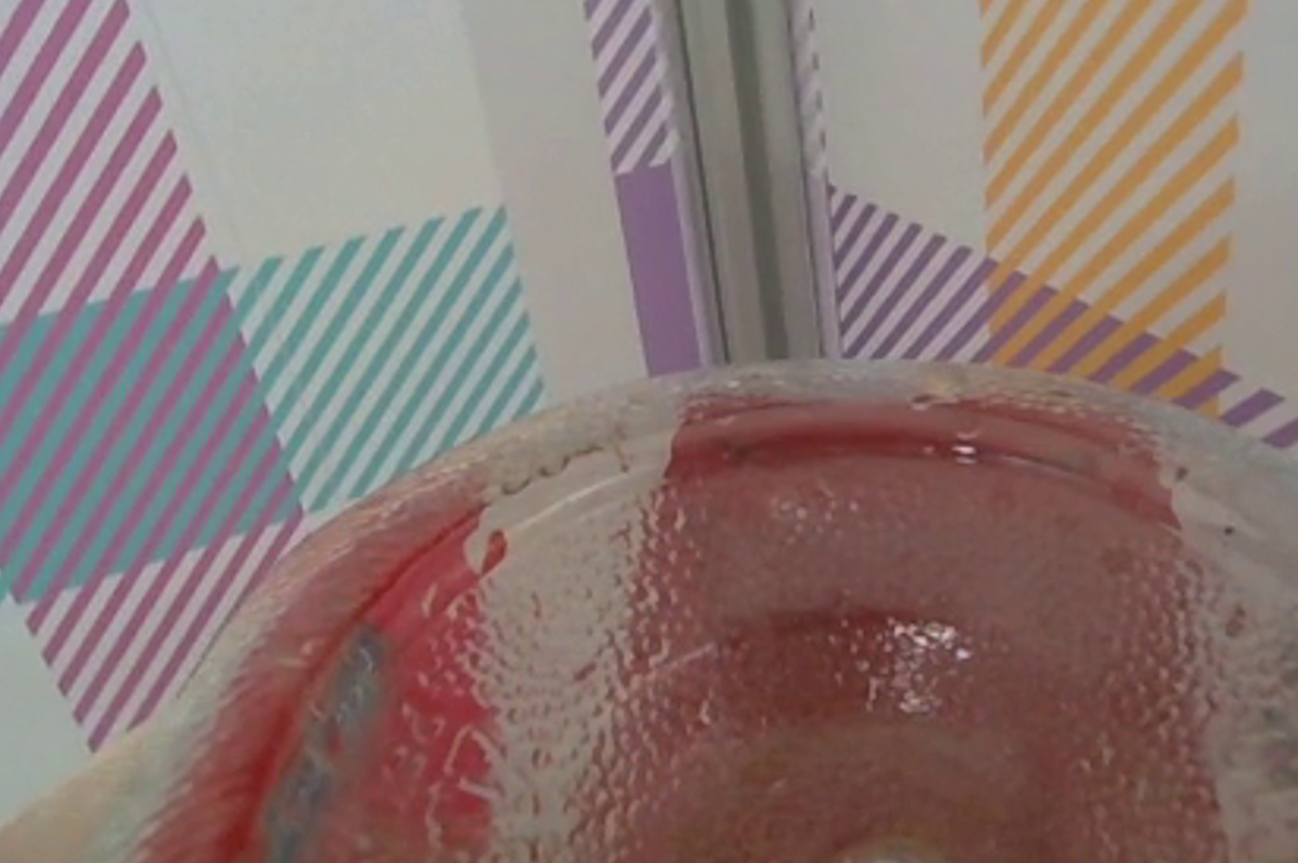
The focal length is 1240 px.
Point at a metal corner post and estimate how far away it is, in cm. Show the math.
Pixel: (723, 42)
Endpoints: (663, 29), (808, 16)
Size in pixels = sqrt((808 - 663)^2 + (29 - 16)^2) = 146 px
True size: about 4.6 cm
Depth = focal length * true size / size in pixels = 1240 * 4.6 / 146 = 39.1 cm
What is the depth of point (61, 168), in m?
0.341
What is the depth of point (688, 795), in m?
0.076
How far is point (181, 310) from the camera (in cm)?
37.0
